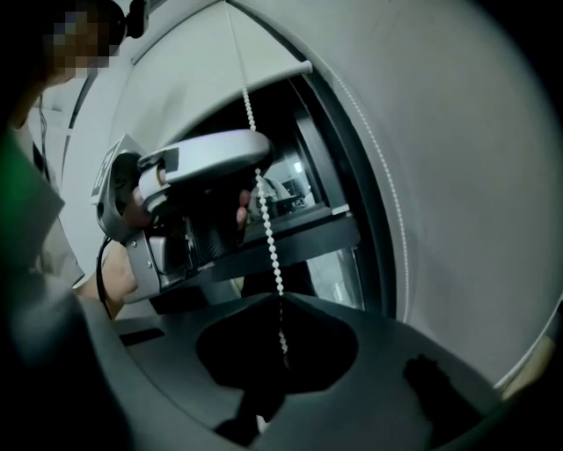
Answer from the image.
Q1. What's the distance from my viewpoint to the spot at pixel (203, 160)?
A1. 3 in

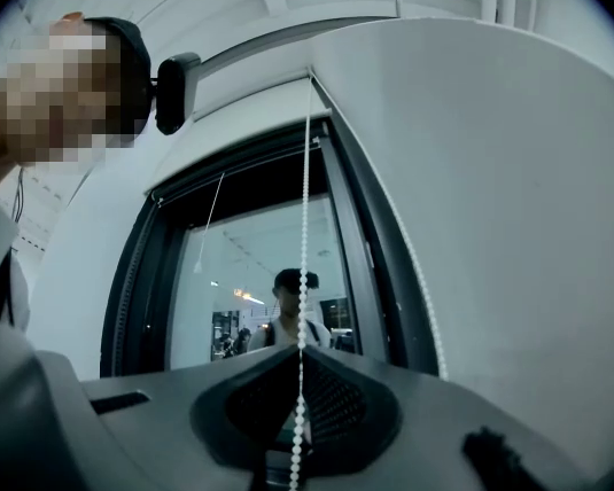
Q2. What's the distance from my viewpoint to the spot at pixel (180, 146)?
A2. 25 in

